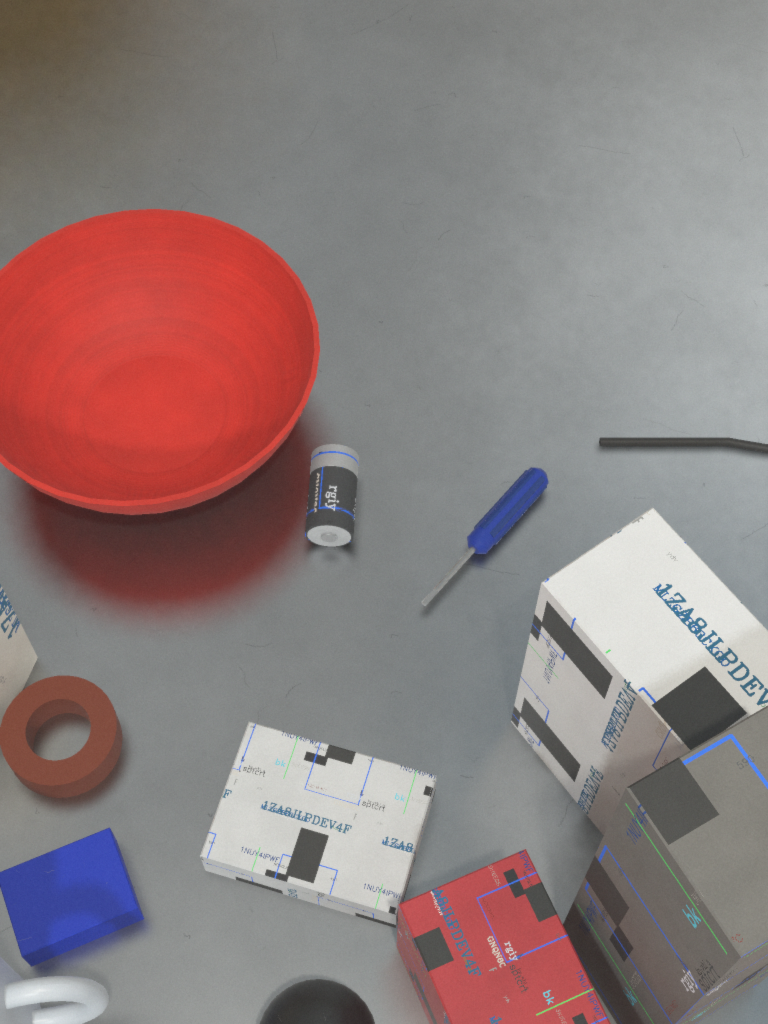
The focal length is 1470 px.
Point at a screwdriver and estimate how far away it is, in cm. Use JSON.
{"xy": [499, 519], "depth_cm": 78.5}
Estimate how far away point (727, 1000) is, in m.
0.650
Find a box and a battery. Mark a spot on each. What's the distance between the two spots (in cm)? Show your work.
Box: at (320, 823), depth ~ 69.0 cm
Battery: at (332, 495), depth ~ 77.8 cm
Difference across the image ~ 15.6 cm
Depth difference = 77.8 - 69.0 = 8.8 cm
Distance = sqrt(difference across the image**2 + depth difference**2) = sqrt(15.6**2 + 8.8**2) = 17.9 cm
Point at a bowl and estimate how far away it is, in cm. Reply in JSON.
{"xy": [150, 360], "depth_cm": 84.6}
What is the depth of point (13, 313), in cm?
81.1
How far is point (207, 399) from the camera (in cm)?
83.3
